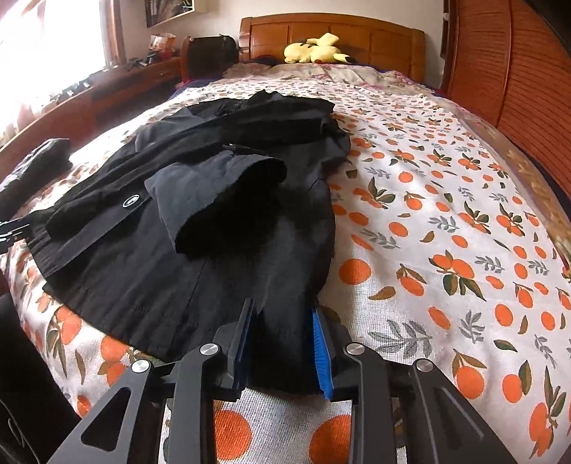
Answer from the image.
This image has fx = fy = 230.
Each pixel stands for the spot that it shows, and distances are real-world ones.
What is the direct line distance between the spot at [404, 225] and the spot at [139, 88]? A rough figure will do. Spell it out. -> one hundred eighty-six centimetres
distance the spot at [279, 230] and the spot at [89, 308]
A rough figure will do. Spell it out. -> sixteen centimetres
Is the spot at [139, 88] less than 68 centimetres from the camera? -> no
What depth does the camera see the spot at [279, 230] at? A rough figure will do. Spell it out. -> sixteen centimetres
